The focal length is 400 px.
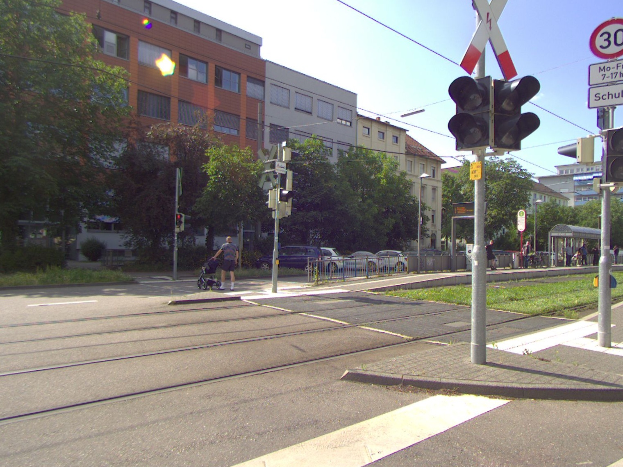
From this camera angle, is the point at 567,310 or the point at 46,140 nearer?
the point at 567,310

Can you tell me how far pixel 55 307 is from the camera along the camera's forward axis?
28.9 feet

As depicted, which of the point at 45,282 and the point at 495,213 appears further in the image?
the point at 495,213

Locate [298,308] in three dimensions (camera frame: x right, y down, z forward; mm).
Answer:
(-294, 1625, 9058)

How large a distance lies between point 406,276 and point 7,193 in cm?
1796

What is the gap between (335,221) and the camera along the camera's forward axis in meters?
30.3

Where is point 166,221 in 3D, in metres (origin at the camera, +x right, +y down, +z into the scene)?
(-8.18, -0.63, 22.90)

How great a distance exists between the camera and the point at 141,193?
22567 millimetres

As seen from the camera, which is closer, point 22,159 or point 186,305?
point 186,305

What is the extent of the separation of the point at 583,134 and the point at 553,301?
5.53 meters

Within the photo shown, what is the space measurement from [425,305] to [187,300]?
225 inches

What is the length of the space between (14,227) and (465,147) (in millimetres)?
22257

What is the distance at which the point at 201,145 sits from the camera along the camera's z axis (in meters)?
23.5

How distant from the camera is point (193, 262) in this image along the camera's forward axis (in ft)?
81.8

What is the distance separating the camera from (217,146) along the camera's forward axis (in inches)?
883

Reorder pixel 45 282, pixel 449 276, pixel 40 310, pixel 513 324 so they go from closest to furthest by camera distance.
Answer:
pixel 513 324 < pixel 40 310 < pixel 45 282 < pixel 449 276

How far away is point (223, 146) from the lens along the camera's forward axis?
21832mm

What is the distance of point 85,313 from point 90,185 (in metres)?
15.3

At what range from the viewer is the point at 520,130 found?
14.7 feet

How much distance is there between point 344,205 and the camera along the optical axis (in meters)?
29.1

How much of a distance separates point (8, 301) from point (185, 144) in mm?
14595

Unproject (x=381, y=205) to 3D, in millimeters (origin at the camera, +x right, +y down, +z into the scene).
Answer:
(5985, -2306, 34268)

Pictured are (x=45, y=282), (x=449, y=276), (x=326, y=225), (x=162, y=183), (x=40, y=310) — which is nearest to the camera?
(x=40, y=310)
